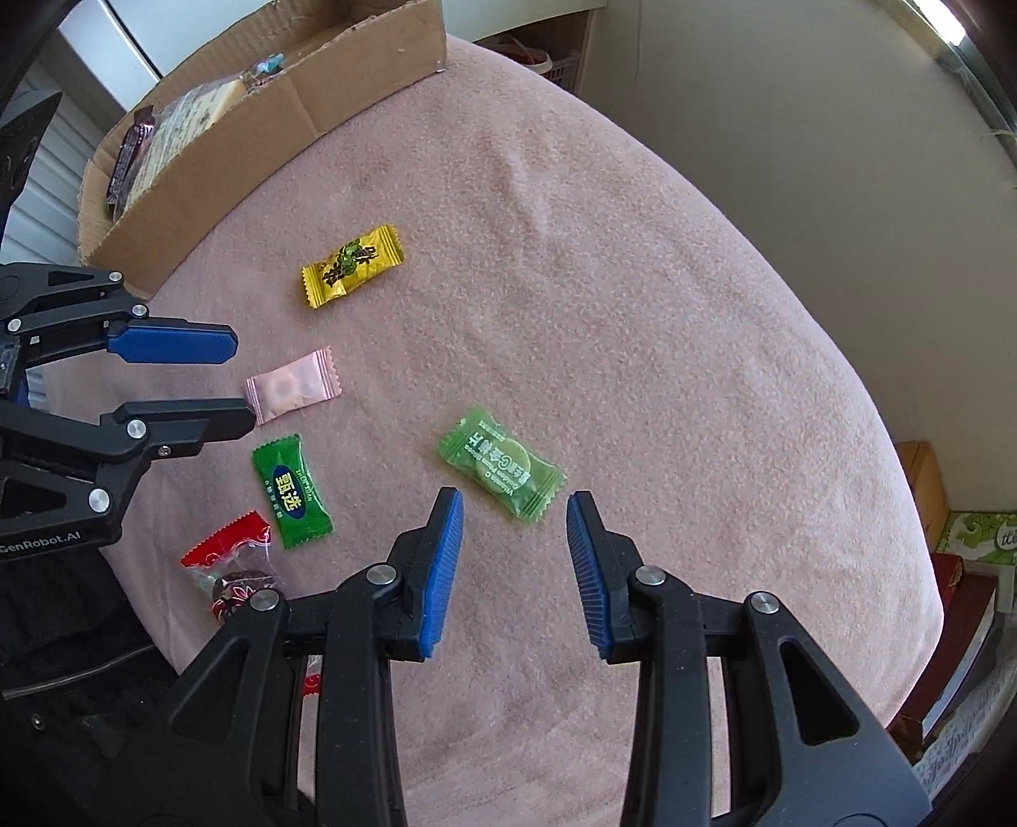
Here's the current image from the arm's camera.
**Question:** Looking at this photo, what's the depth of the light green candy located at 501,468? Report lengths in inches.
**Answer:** The depth is 5.9 inches.

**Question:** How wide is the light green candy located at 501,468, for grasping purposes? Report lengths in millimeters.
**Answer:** About 22 millimeters across.

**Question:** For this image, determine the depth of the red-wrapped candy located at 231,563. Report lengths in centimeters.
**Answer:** It's 12.9 centimeters away.

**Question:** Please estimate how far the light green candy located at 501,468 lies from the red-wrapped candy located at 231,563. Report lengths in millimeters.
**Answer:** It's about 127 millimeters.

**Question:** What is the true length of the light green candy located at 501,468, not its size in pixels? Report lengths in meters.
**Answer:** Looks like 0.048 meters.

